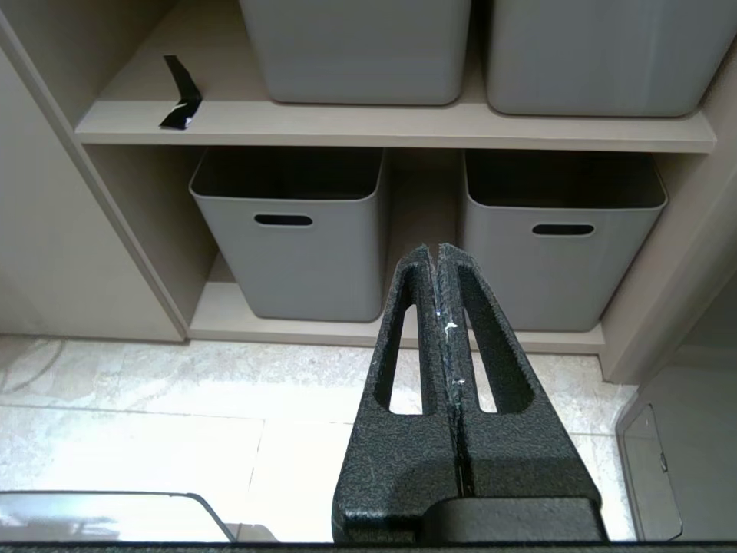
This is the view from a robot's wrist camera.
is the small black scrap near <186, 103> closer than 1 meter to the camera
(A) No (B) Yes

B

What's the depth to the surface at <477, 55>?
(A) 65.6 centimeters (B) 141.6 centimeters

A

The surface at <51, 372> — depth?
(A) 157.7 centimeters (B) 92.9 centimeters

B

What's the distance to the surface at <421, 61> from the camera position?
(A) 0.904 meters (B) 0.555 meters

B

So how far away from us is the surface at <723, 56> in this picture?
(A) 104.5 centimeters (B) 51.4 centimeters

B

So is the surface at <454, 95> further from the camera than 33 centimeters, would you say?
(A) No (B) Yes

B

